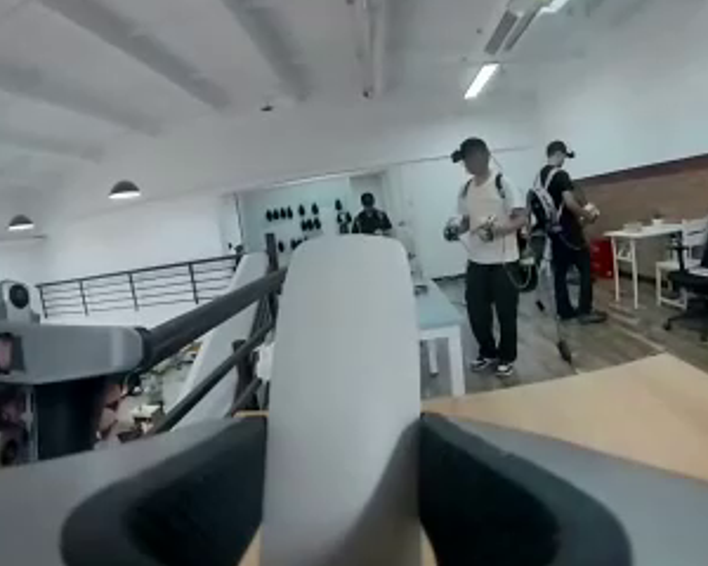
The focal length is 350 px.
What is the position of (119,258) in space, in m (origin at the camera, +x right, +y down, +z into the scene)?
(-4.434, -0.403, 5.999)

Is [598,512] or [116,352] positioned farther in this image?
[116,352]

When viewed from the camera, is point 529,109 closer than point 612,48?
No

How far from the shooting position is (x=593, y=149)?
13.459 feet

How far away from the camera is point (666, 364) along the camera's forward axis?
760 mm

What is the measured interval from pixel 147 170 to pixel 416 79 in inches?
200.84

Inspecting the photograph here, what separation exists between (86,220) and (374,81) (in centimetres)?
598.3

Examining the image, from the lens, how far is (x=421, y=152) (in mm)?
5760

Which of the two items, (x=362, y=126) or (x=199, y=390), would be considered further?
(x=362, y=126)

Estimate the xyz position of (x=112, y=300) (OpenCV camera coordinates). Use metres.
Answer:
(-4.611, 0.413, 6.056)

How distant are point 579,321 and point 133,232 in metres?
6.982

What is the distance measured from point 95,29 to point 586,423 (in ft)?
15.606

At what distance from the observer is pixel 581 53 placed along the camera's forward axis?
11.946 feet

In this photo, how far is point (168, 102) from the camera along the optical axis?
5.026 m

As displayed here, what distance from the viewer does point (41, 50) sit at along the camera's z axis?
9.018 feet

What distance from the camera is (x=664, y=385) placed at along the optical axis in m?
0.679

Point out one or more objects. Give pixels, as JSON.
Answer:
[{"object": "handset", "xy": [338, 449]}]

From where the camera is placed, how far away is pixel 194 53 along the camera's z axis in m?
3.908
